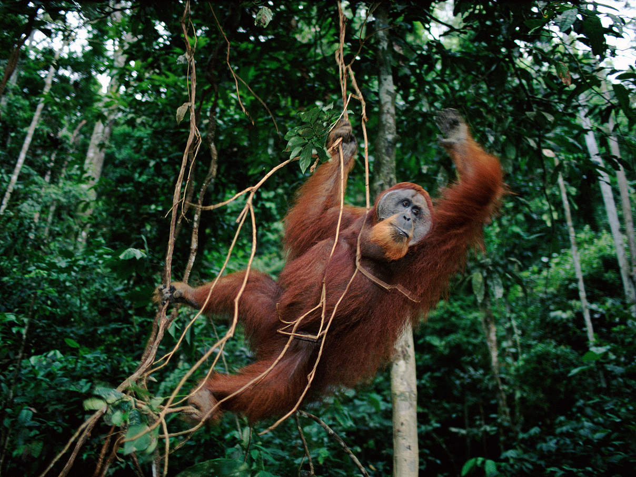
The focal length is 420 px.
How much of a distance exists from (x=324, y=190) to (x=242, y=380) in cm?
125

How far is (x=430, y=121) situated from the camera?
345 cm

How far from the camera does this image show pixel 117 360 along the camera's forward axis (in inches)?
138

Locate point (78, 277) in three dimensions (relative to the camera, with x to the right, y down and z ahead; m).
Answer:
(-2.24, 0.37, 3.89)

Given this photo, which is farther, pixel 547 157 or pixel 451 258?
pixel 547 157

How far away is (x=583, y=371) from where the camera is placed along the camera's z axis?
612 cm

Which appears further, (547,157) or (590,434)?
(590,434)

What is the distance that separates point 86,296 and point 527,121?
4.17 meters

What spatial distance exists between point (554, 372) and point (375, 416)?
120 inches

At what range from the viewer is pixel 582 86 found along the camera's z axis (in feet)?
7.97

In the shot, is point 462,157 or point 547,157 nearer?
point 462,157

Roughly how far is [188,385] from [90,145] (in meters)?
9.59

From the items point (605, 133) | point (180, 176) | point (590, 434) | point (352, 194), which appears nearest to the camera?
point (180, 176)

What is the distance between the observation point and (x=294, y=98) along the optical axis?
12.5 feet

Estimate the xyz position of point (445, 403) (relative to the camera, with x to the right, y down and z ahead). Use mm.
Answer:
(2280, 2960, 7469)

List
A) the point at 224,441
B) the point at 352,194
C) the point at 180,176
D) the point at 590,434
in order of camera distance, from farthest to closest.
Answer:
1. the point at 352,194
2. the point at 590,434
3. the point at 224,441
4. the point at 180,176

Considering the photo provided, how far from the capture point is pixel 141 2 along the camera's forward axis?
281 cm

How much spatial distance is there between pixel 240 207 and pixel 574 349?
693 cm

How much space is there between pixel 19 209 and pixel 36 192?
13.5 inches

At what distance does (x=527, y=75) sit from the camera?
3150 mm

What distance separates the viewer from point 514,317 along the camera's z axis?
7.89 metres

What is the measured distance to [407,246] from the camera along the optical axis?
218 centimetres

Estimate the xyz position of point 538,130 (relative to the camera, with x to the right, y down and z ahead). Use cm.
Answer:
(157, -77, 296)
